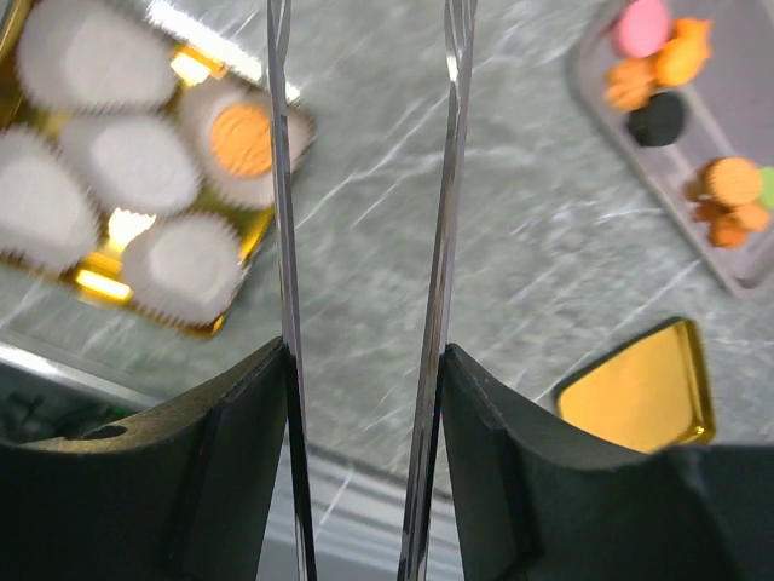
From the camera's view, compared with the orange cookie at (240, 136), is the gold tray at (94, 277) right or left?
Left.

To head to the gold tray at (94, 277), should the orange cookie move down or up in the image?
Down.

